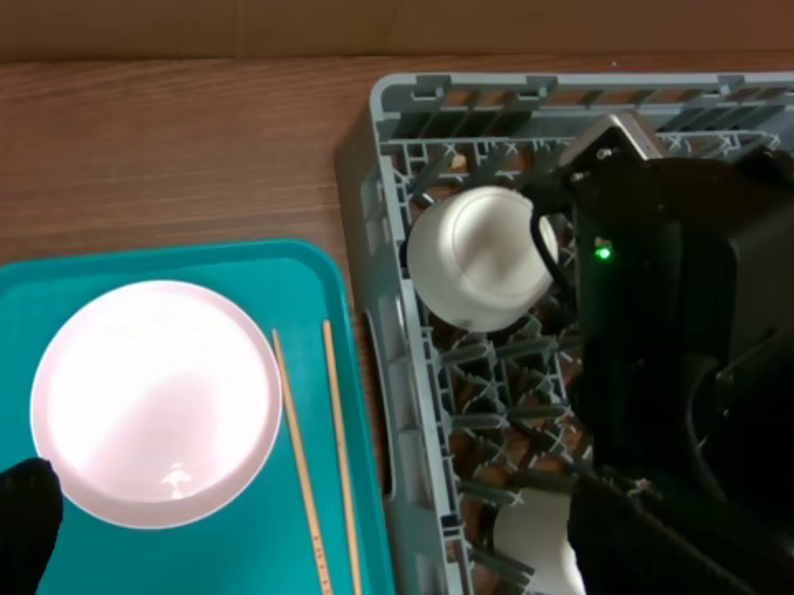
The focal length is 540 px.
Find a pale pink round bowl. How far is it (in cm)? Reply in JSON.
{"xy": [156, 404], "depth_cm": 42.6}
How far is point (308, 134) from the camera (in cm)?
50.7
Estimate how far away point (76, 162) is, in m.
0.465
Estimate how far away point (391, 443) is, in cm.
41.9
